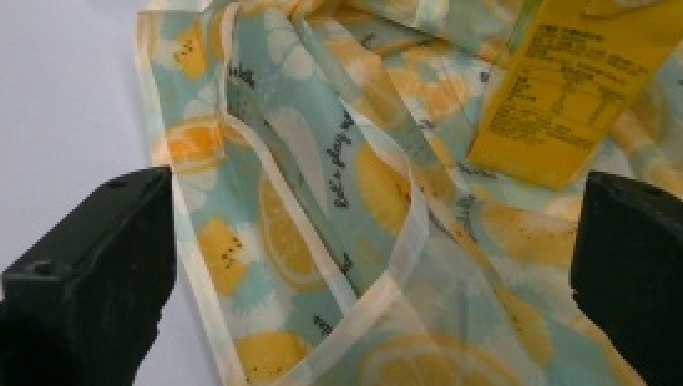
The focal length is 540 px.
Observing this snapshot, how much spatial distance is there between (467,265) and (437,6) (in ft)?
0.476

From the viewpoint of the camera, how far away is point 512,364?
137 mm

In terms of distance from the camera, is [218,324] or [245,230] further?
[245,230]

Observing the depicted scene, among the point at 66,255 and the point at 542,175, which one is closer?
the point at 66,255

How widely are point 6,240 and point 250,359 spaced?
0.101m

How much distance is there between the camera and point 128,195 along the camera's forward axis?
0.083m

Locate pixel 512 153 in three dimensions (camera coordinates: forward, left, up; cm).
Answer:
(21.8, -6.8, 1.6)

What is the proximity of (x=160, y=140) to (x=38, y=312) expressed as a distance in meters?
0.160

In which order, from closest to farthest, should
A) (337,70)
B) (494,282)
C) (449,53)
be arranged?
1. (494,282)
2. (337,70)
3. (449,53)

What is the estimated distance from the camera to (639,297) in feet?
0.275

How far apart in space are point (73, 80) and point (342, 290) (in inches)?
6.19

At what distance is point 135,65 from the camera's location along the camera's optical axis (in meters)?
0.240

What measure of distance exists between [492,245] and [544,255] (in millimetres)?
18

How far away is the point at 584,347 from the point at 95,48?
0.229 m

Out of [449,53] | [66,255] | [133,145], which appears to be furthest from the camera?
[449,53]

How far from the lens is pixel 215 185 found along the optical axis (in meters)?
0.208

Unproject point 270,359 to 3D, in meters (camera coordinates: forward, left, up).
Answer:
(0.180, 0.023, -0.054)

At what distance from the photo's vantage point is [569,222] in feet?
0.663

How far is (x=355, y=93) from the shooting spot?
186mm

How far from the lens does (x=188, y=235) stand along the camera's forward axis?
0.637 ft

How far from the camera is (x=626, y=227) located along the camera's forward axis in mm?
86

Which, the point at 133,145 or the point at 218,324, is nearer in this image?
the point at 218,324

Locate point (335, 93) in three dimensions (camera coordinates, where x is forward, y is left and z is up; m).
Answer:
(0.169, 0.002, 0.031)
